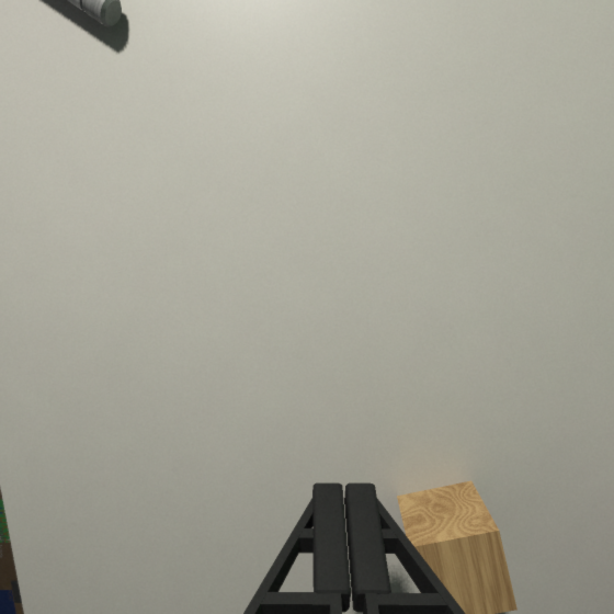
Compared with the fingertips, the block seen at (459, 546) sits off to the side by 3.8 centimeters to the right.
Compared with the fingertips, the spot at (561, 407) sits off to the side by 8.2 centimeters to the right.
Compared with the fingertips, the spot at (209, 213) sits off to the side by 4.4 centimeters to the left.
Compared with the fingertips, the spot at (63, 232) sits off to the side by 9.9 centimeters to the left.
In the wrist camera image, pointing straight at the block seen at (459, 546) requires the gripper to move down.
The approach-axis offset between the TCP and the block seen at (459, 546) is 0.5 centimeters.
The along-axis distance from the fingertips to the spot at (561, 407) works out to 4.2 centimeters.
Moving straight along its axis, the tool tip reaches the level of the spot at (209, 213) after 7.5 centimeters.
